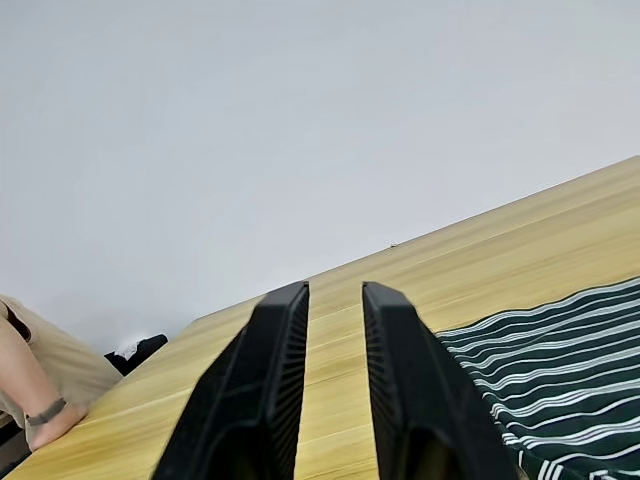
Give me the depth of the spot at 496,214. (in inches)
Looks like 26.7 in.
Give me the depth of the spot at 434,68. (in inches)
Looks like 24.6 in.
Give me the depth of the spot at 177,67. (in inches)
Looks like 26.4 in.
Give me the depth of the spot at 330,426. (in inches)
Looks like 11.7 in.
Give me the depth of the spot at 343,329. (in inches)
Looks like 18.2 in.
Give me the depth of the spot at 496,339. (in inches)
Looks like 12.8 in.
